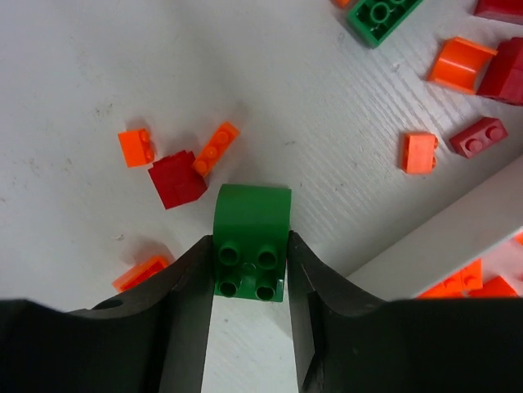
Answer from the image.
### Is it accurate to tell a viewer of this photo that the small orange lego seen at <418, 161> sits on the right side of the orange brick seen at <225, 134>?
A: yes
B: no
A

### Suppose the robot wants the small orange lego seen at <418, 161> to leave its view as fast as possible. Should it rotate the camera left or right?
A: right
B: left
B

